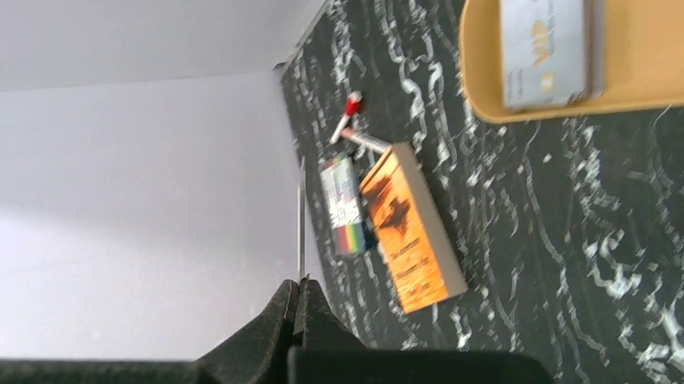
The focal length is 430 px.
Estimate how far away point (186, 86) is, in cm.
80.7
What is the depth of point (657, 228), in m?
0.26
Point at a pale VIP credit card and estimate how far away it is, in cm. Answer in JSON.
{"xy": [545, 19], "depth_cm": 27.3}
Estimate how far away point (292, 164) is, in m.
0.86
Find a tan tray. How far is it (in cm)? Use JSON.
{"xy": [673, 33], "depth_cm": 22.8}
